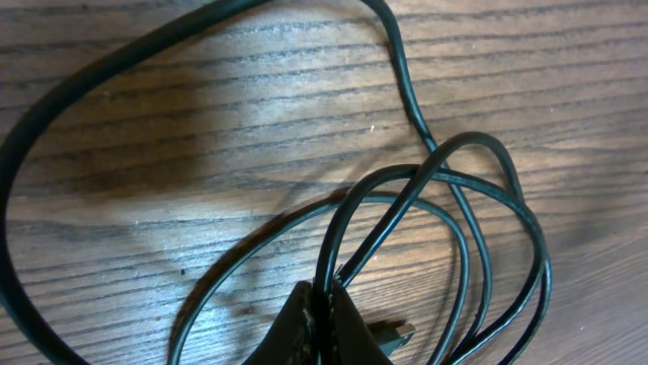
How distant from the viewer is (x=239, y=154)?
10.5 centimetres

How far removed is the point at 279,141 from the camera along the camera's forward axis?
0.355 feet

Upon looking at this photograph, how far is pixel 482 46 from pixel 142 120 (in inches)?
4.74

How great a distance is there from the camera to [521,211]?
15.3 cm

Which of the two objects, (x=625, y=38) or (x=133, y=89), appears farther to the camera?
(x=625, y=38)

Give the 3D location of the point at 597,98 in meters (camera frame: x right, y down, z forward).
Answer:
(0.132, -0.041, 0.157)

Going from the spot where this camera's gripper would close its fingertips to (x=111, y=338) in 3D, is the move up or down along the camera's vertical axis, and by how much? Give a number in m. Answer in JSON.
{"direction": "down", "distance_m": 0.019}

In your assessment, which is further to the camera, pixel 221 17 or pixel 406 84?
pixel 406 84

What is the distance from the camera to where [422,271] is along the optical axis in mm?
154

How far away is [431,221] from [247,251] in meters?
0.080

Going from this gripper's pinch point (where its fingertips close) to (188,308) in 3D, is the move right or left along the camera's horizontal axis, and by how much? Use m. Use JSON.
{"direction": "left", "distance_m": 0.048}

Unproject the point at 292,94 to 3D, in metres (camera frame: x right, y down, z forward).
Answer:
(-0.011, -0.028, 0.105)

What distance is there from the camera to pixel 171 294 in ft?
0.370

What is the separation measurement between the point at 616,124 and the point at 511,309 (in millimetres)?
112

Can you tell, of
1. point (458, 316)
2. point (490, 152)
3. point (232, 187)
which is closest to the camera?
point (232, 187)

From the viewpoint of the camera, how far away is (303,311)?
73mm

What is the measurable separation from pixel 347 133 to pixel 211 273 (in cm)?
6.9

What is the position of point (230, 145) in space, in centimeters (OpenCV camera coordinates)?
(-3.0, -1.2, 10.3)

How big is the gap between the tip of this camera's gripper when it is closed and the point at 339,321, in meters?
0.027

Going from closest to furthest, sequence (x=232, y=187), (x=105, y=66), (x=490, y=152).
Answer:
(x=105, y=66) → (x=232, y=187) → (x=490, y=152)

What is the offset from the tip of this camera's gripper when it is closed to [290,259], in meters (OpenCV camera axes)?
(-0.012, -0.005, 0.030)

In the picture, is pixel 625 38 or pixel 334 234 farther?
pixel 625 38

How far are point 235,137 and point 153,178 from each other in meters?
0.027

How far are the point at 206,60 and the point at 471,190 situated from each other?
0.390ft

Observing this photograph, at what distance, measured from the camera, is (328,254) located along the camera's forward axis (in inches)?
3.62

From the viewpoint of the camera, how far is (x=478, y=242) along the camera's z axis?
0.154m

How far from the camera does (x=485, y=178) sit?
0.486 feet
